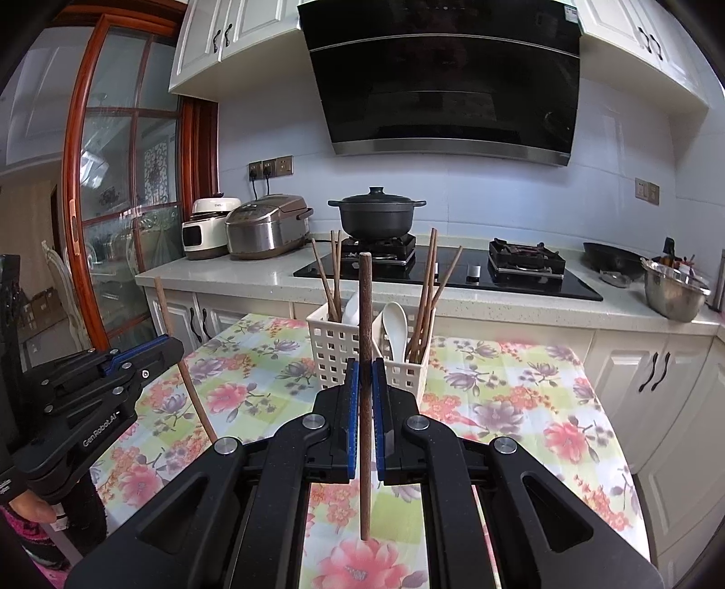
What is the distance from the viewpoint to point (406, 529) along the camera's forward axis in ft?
0.691

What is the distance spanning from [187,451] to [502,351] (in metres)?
0.586

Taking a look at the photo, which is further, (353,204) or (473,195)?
(473,195)

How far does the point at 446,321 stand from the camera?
57.2cm

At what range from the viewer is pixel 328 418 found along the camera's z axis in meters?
0.085

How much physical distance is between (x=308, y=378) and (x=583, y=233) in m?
1.162

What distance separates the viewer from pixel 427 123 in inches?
31.95

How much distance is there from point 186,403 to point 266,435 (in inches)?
6.92

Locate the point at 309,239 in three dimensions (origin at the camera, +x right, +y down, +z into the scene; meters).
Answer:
(-0.222, -0.245, 1.111)

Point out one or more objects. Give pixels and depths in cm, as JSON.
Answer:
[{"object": "floral tablecloth", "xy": [512, 408], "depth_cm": 36.5}]

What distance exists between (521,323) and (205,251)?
3.650ft

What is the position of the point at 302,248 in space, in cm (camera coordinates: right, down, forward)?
(-24.9, -20.5, 109.0)

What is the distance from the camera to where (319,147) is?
108.6cm

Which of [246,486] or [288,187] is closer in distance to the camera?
[246,486]

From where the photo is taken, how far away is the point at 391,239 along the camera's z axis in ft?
2.671

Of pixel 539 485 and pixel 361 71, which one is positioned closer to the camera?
pixel 539 485

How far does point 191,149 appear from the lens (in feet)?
3.756

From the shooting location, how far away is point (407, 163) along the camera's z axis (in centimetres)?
101.4
